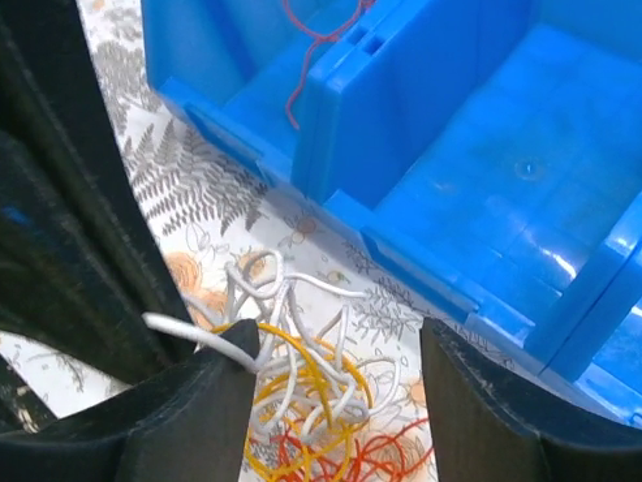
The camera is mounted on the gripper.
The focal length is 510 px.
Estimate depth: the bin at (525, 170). Roughly 323 mm.
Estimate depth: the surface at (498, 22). Roughly 323 mm.
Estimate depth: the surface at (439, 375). Roughly 121 mm.
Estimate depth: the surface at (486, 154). Roughly 334 mm.
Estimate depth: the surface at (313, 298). Roughly 323 mm.
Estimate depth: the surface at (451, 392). Roughly 109 mm.
